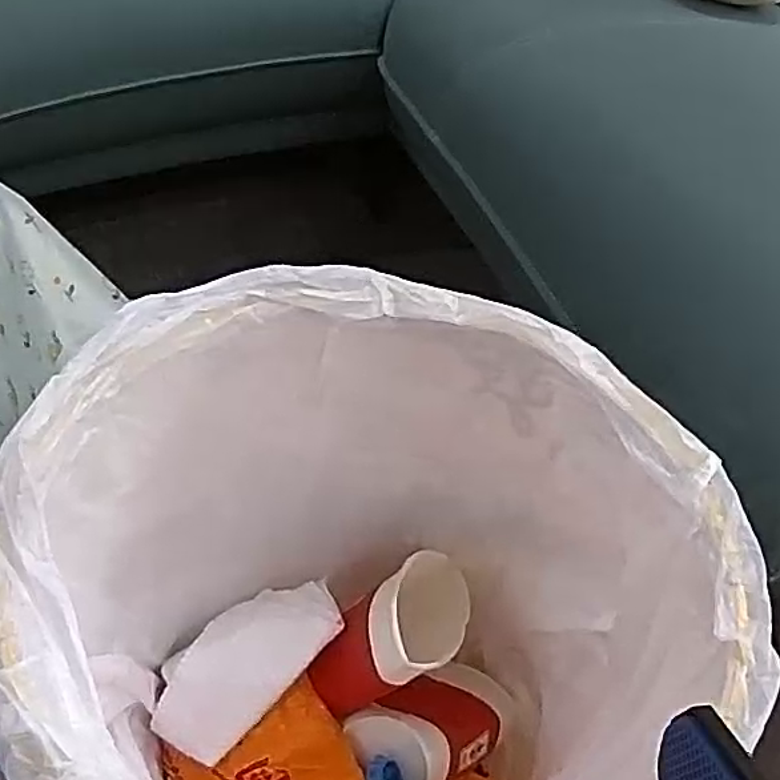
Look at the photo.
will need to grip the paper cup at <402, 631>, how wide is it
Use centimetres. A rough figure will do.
4 centimeters
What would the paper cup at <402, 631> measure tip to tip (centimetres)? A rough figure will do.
9 centimeters
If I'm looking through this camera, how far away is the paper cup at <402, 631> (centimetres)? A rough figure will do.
36 centimeters
